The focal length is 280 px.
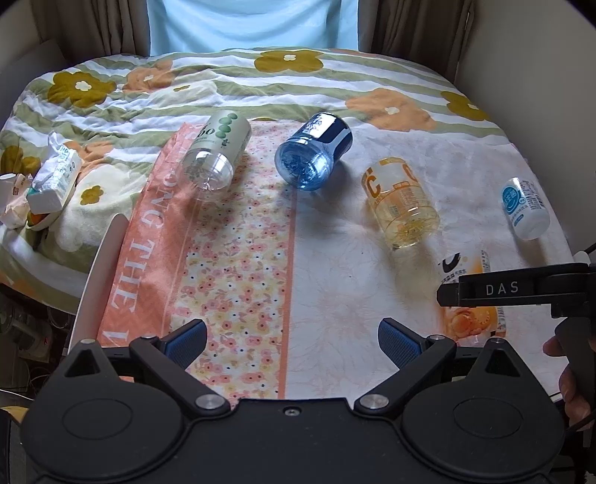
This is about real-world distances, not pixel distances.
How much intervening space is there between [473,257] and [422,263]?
0.065 metres

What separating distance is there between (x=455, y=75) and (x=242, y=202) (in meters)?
1.486

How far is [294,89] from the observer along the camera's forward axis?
76.8cm

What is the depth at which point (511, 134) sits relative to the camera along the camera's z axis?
2.584 ft

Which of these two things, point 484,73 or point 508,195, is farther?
point 484,73

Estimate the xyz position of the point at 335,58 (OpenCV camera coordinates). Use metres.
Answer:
(0.168, -0.794, 0.882)

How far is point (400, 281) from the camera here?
25.8cm

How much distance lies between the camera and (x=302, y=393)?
20.7 cm

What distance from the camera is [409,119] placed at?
0.704 metres

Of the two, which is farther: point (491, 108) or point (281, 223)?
point (491, 108)

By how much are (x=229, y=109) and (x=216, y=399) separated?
0.827 metres

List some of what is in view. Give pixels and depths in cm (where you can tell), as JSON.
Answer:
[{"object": "flowered tablecloth", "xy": [242, 261], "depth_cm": 26.7}, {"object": "green-dotted cup", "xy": [216, 153], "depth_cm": 26.5}, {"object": "tissue pack", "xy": [56, 179]}]

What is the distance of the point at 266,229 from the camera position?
0.285 m

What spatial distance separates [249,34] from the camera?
1.084 m

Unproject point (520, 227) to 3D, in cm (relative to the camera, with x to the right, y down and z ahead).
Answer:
(29.9, -4.1, 27.3)

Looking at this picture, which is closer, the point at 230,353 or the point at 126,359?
the point at 126,359

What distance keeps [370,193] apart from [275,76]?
0.785 m

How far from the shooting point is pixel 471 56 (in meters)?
0.867
